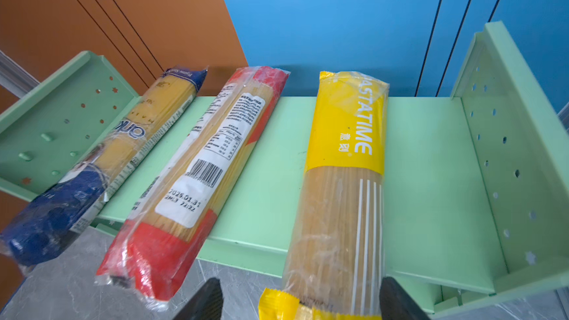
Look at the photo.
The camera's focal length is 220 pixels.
Which way is the overhanging yellow bag seen at (x=344, y=176), left or right of the gripper jaws? Use a full sentence.
Answer:
To line up with the overhanging yellow bag seen at (x=344, y=176), the gripper must shift right.
gripper pushed 220 mm where it points... still short of the overhanging yellow bag seen at (x=344, y=176)?
Answer:
Nope
